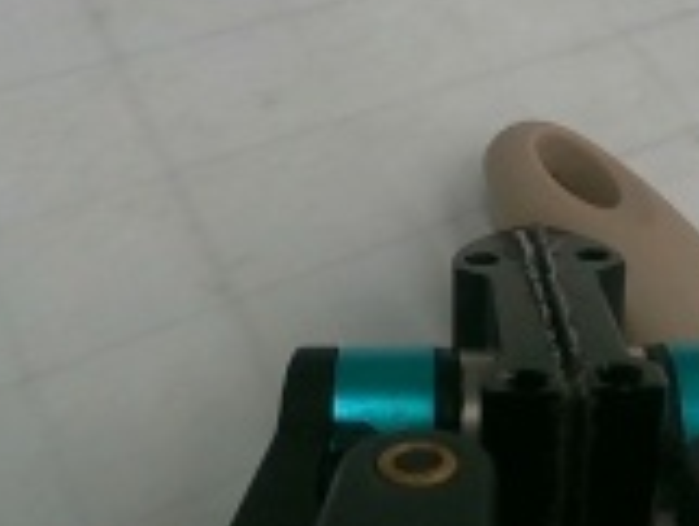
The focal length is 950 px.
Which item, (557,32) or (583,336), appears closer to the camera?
(583,336)

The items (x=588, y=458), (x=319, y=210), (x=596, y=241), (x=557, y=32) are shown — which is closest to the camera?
(x=588, y=458)

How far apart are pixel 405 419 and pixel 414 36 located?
0.073 metres

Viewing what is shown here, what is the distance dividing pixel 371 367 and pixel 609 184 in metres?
0.044

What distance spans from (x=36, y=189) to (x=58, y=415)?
0.094 feet

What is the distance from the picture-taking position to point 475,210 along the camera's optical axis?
11.5 cm

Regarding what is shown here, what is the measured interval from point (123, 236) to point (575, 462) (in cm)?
6.2

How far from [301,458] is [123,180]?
5.4 cm

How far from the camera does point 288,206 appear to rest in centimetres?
11.6

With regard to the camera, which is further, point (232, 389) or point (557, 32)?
point (557, 32)

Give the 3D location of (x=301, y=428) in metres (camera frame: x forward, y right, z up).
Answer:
(0.077, -0.004, -0.013)

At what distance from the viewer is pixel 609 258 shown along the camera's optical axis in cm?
9.2

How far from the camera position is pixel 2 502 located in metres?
0.096

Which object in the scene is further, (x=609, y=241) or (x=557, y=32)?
(x=557, y=32)

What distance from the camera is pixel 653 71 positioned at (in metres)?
0.134

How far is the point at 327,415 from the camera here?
77 mm

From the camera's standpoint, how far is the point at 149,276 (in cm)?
11.0

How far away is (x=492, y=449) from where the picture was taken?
72mm

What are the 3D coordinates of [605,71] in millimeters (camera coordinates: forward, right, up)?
(133, 37, 27)

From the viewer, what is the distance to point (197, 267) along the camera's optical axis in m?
0.110

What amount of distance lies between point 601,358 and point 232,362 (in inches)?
1.77

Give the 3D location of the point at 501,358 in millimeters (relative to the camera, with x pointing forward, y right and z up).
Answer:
(76, 13, -8)

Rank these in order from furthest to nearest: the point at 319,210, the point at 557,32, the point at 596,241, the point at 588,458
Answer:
the point at 557,32 > the point at 319,210 > the point at 596,241 > the point at 588,458
